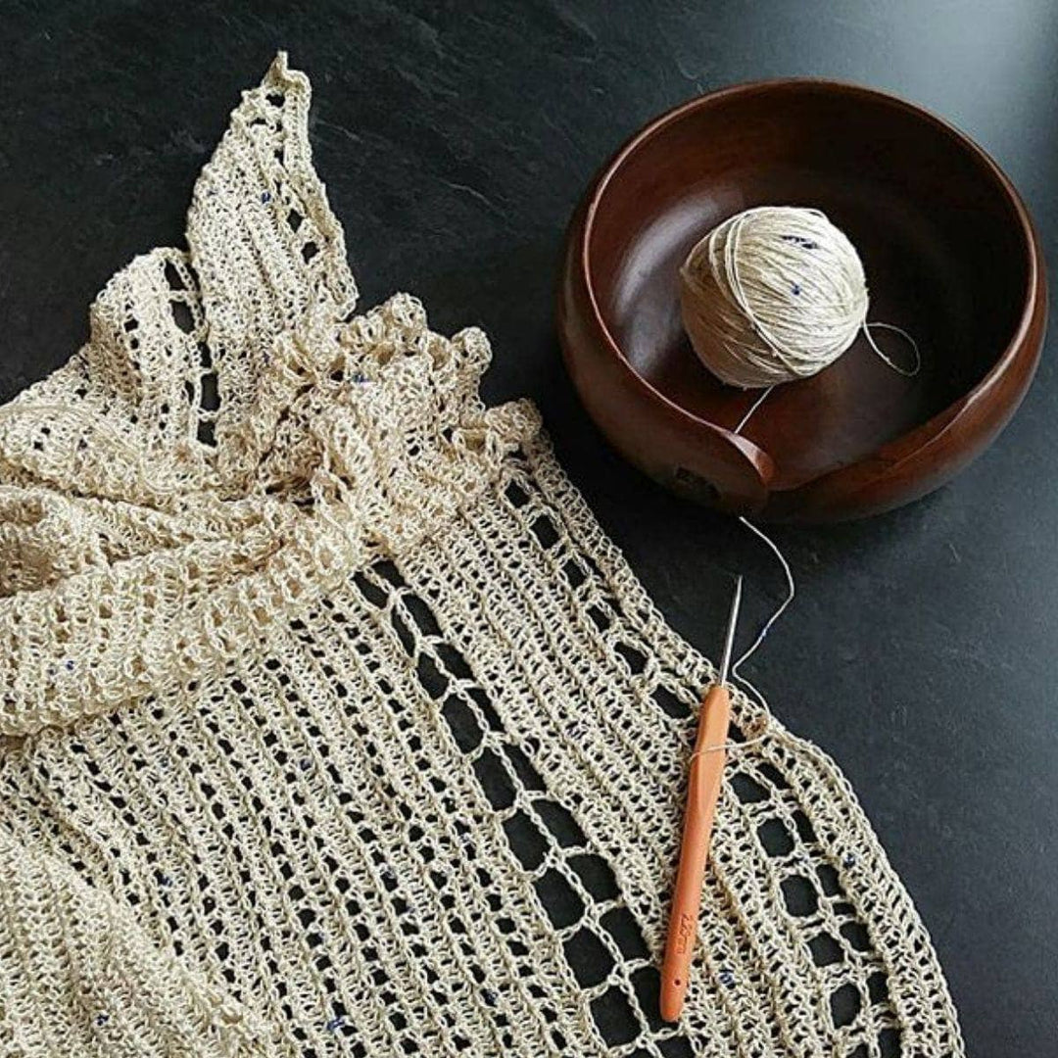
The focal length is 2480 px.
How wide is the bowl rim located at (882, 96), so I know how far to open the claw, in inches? 5.6 in.
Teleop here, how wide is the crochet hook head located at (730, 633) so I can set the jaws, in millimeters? 2 mm.
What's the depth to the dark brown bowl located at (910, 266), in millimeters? 813 mm.
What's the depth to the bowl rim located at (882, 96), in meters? 0.795 m.
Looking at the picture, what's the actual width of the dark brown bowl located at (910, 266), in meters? 0.156 m.
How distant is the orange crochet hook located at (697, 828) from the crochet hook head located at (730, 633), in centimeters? 6.8 cm.
